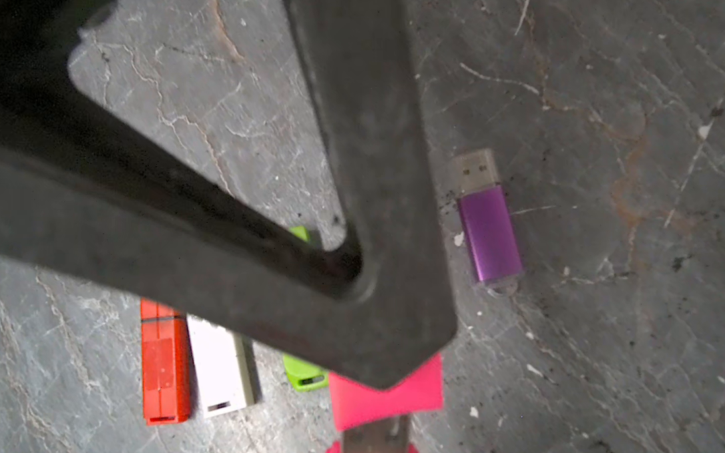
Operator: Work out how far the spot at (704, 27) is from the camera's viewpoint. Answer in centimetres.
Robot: It's 17.8 cm away.
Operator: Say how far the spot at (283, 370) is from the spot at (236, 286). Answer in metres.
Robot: That's roughly 0.131 m.
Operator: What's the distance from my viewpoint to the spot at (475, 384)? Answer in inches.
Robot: The spot at (475, 384) sits about 6.3 in away.
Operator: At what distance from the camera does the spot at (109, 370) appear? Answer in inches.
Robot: Close to 7.3 in.
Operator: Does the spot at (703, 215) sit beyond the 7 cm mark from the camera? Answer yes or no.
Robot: Yes
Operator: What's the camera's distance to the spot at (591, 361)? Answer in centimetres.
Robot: Roughly 15.6 cm.
